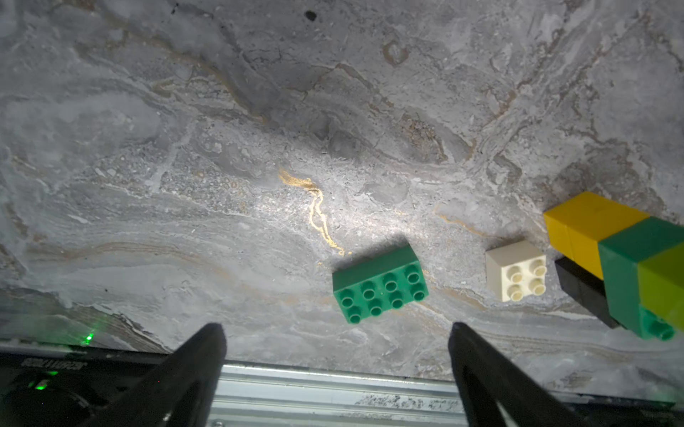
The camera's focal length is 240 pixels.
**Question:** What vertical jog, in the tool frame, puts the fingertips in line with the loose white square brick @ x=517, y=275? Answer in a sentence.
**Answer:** Move the gripper 3.3 centimetres down.

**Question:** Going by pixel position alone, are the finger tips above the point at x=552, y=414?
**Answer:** Yes.

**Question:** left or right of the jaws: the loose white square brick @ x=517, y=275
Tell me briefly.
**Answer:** Right, I think.

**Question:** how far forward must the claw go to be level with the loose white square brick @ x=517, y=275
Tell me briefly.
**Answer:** Still 6.9 centimetres.

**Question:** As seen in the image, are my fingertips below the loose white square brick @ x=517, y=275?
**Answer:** Yes.

